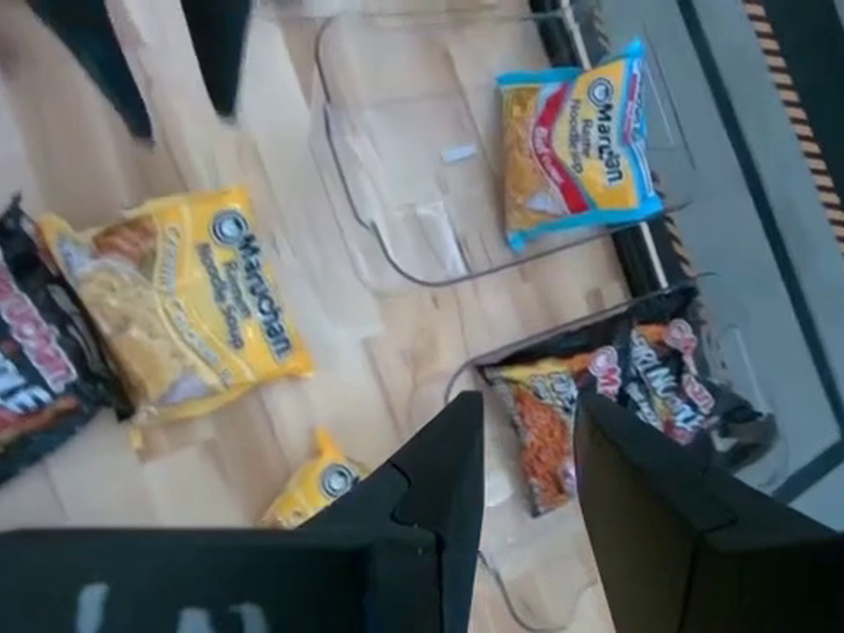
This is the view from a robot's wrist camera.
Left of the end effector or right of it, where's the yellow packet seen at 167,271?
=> Left.
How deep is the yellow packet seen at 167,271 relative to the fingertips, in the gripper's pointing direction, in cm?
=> ~21.4 cm.
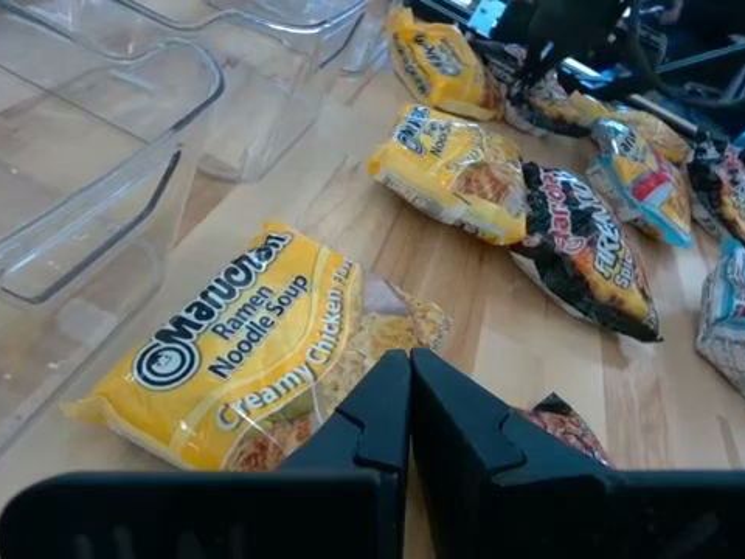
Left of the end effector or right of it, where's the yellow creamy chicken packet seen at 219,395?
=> Left.
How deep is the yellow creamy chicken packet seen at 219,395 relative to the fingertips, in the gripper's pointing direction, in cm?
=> ~6.1 cm.
